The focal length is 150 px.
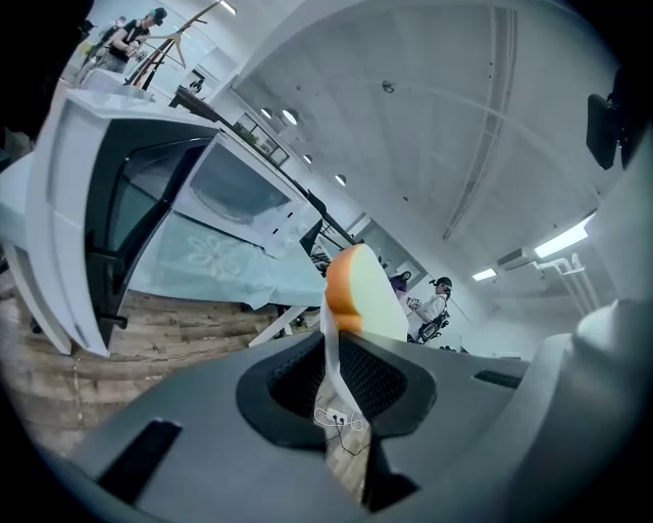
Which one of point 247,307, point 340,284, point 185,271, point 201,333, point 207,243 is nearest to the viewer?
point 340,284

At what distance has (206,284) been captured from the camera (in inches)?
12.00

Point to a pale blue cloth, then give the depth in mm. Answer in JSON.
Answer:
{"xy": [214, 260], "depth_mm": 338}

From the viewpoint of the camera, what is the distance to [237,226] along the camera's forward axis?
44.8 centimetres

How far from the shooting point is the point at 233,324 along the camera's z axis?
3.132ft

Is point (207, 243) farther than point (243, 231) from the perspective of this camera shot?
No

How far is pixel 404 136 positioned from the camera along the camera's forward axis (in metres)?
2.68

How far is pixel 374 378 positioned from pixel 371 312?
0.05 meters

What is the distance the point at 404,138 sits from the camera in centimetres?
272.5

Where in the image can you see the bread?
(364,296)

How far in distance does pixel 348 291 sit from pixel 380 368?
53 millimetres

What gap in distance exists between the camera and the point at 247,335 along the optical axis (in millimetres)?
980

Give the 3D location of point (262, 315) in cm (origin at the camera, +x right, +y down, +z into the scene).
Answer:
(-56.8, 49.6, 123.1)

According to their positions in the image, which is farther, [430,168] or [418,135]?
[430,168]

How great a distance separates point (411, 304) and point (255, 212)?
2.20 metres

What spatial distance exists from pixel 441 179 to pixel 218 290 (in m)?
4.40

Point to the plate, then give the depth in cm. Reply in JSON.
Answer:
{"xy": [331, 341], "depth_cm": 10.4}

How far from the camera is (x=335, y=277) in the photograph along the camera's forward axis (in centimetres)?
11.1

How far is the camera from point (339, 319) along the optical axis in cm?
10.9

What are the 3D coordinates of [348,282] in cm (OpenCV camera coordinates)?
(1.4, 1.7, 10.8)
